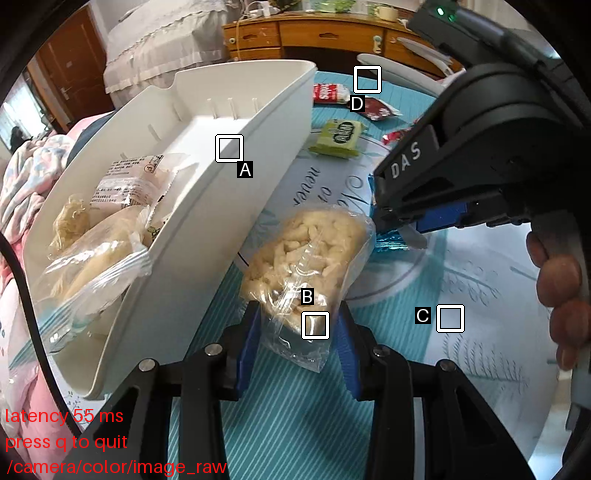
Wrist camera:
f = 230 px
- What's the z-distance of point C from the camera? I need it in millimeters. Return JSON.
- {"estimate_mm": 142}
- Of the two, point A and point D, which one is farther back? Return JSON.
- {"estimate": "point D"}
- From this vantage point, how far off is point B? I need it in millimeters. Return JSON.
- {"estimate_mm": 108}
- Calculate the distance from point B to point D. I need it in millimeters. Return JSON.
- {"estimate_mm": 420}
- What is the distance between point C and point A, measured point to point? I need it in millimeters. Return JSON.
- {"estimate_mm": 194}
